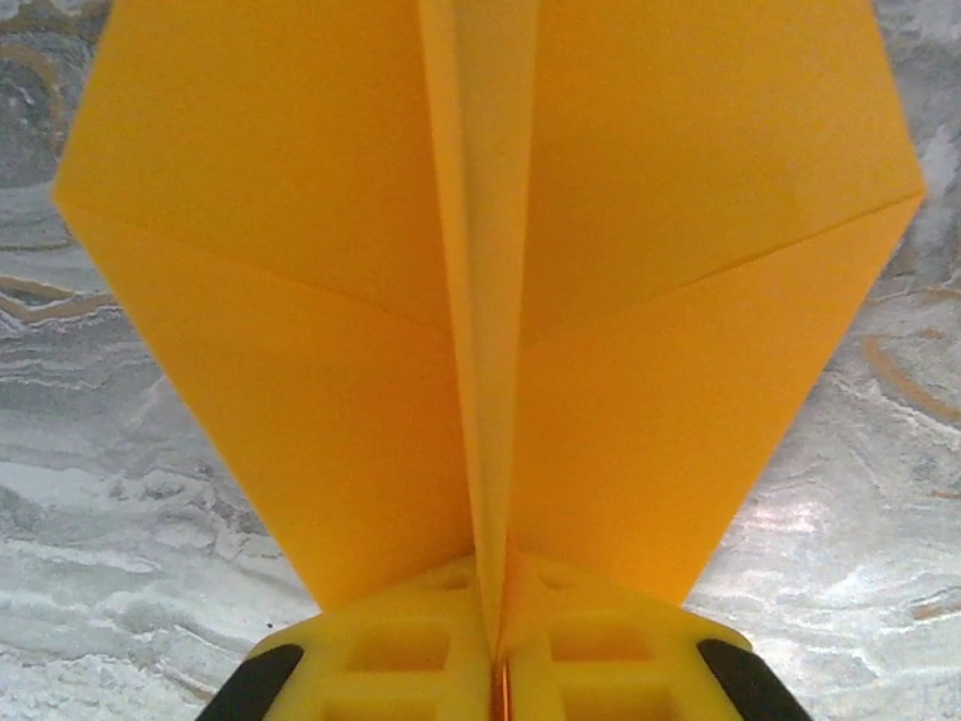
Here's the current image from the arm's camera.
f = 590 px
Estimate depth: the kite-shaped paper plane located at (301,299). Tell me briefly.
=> 7.5 centimetres from the camera.
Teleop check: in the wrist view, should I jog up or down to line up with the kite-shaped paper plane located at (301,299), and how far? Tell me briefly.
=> Just 4.6 centimetres up.
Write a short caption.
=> A yellow gripper at the narrow end of an orange paper plane over a marbled surface.
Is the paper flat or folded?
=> Folded
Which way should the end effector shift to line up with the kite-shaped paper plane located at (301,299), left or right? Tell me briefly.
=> Left, judging by the image.
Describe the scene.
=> A folded orange-yellow paper object, resembling a paper plane, is seen at the tips of a yellow gripper. Behind it is a grey and white marble-patterned surface with some brownish swirls.
